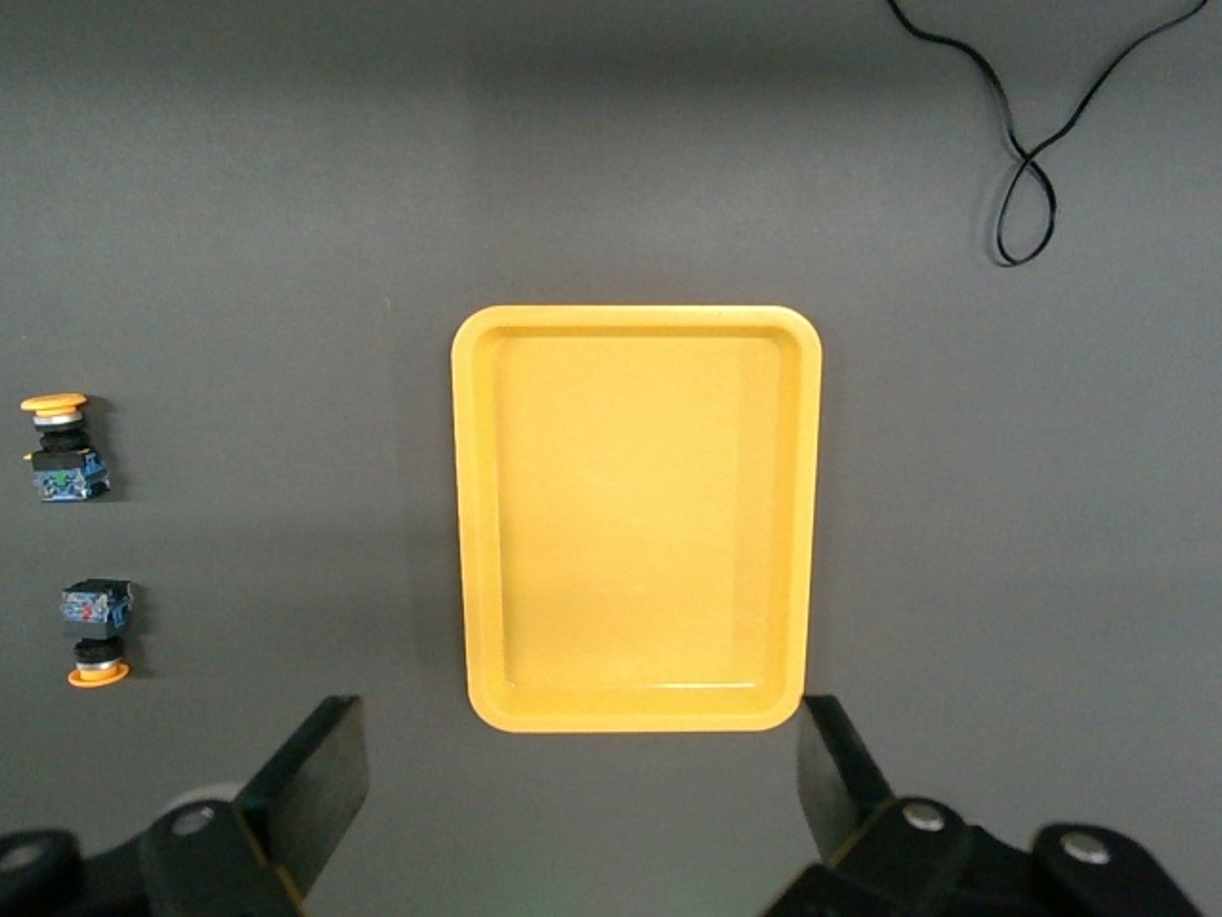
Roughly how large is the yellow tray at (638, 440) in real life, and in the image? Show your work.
True span ≈ 33.2 cm
Edges: (636, 306), (636, 730)
Span in pixels = 730 - 306 = 424 px
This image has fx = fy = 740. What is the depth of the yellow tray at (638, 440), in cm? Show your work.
Distance from the camera = focal length × true span / span in pixels = 740 × 33.2 / 424 = 57.9 cm
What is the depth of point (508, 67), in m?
0.516
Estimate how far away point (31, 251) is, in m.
0.542
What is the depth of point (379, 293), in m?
0.548
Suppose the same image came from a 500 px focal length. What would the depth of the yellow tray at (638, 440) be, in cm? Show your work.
Distance from the camera = focal length × true span / span in pixels = 500 × 33.2 / 424 = 39.2 cm
